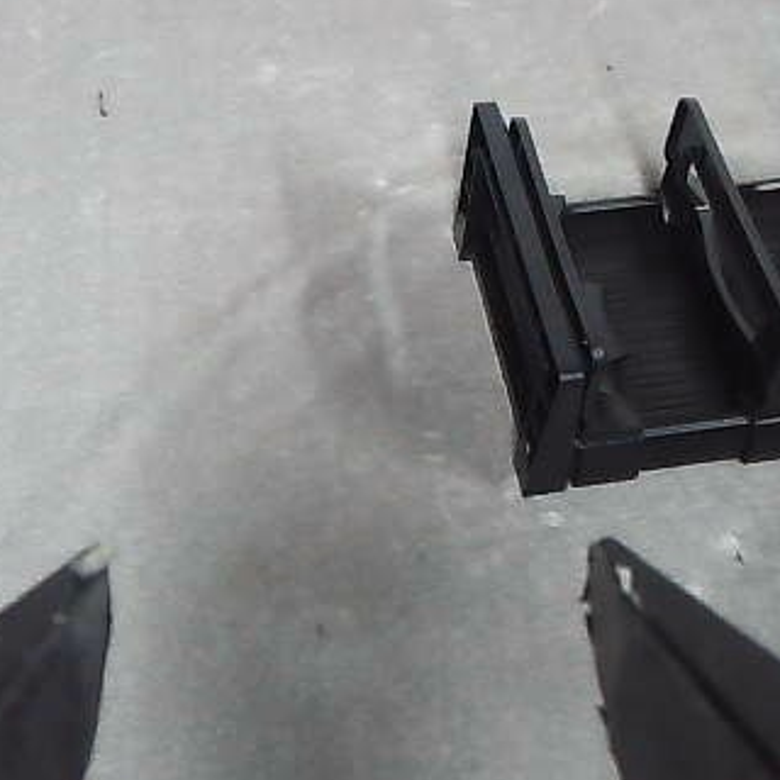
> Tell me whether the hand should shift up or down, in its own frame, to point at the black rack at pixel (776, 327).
down
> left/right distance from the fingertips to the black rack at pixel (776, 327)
13.5 centimeters to the right
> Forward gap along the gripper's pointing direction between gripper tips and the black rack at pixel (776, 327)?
22.8 centimeters
